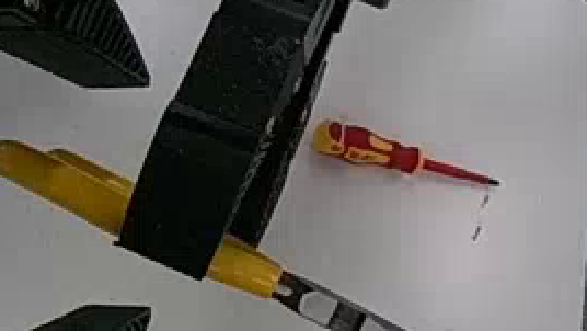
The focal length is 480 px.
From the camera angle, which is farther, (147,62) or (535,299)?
(535,299)

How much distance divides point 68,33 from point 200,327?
0.219m

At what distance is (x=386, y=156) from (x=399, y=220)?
5.6 centimetres

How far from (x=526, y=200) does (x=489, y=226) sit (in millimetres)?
65

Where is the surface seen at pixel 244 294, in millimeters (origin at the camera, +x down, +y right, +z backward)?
(90, -34, -329)

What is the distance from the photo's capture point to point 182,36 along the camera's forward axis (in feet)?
1.273

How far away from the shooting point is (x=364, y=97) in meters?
0.437

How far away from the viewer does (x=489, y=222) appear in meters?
0.440

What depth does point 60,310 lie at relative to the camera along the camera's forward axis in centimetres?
28.6

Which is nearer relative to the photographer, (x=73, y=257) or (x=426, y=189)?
(x=73, y=257)

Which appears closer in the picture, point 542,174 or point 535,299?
point 535,299

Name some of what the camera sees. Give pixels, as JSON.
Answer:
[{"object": "pliers", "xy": [248, 266]}]

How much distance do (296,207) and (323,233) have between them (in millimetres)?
29

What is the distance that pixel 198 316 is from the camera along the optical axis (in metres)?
0.312

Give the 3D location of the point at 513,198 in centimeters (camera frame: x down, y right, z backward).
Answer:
(3.3, 22.0, -46.4)

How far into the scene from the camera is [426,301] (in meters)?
0.383

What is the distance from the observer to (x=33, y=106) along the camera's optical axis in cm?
32.4

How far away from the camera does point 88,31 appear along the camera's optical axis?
0.153 metres
